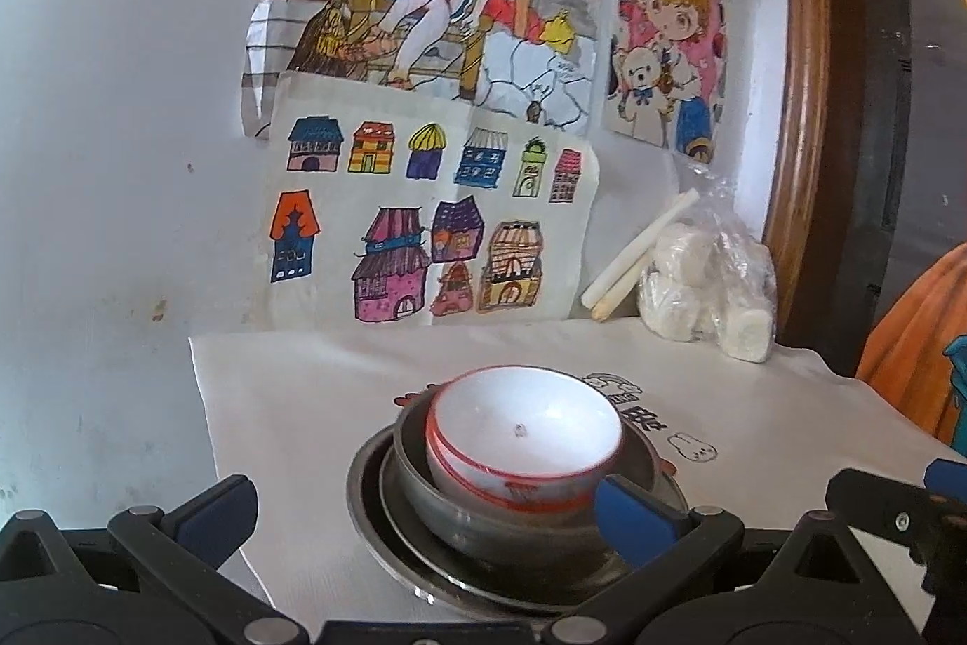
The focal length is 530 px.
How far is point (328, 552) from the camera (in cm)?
22.9
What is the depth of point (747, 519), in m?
0.281
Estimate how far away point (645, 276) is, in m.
0.612
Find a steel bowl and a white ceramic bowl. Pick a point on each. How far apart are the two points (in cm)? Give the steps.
Steel bowl: pixel (492, 540), depth ~ 19.1 cm
White ceramic bowl: pixel (523, 439), depth ~ 22.9 cm
Difference across the image ~ 3.8 cm
Depth difference = 22.9 - 19.1 = 3.8 cm
Straight-line distance = sqrt(difference across the image**2 + depth difference**2) = sqrt(3.8**2 + 3.8**2) = 5.4 cm
